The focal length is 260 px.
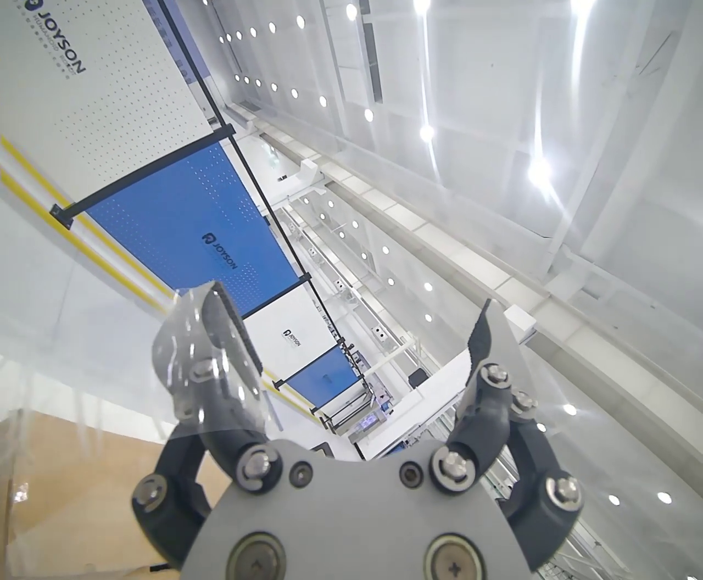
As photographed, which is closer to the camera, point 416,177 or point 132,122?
point 132,122

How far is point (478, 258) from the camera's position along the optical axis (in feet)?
22.230

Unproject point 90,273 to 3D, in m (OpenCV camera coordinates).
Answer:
(-1.594, -0.097, 1.465)

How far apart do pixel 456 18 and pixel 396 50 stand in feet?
5.328

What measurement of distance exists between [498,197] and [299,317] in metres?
5.428

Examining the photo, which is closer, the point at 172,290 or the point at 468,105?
the point at 172,290

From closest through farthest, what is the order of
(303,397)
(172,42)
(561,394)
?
(172,42), (303,397), (561,394)

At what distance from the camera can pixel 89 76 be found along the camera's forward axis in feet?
3.960

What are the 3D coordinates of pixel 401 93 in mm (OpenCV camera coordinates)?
(988, -4655, 6059)

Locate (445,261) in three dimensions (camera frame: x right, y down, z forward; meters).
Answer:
(2.416, -0.781, 7.358)

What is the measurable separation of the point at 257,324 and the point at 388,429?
4.098 metres

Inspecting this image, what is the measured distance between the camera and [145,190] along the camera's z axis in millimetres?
1626

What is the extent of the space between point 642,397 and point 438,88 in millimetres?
7423

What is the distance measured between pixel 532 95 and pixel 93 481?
601.2 cm

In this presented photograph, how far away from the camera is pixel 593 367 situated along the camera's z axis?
515.3 centimetres

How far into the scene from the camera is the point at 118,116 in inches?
53.93

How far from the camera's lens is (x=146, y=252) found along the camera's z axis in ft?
5.959

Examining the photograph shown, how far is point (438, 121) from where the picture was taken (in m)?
5.830

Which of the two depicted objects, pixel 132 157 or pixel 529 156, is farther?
pixel 529 156

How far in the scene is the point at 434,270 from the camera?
7.361 metres

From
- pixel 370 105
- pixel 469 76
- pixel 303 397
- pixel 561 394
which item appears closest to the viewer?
pixel 303 397

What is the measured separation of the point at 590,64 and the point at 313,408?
21.115 ft

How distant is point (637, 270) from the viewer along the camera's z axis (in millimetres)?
4430
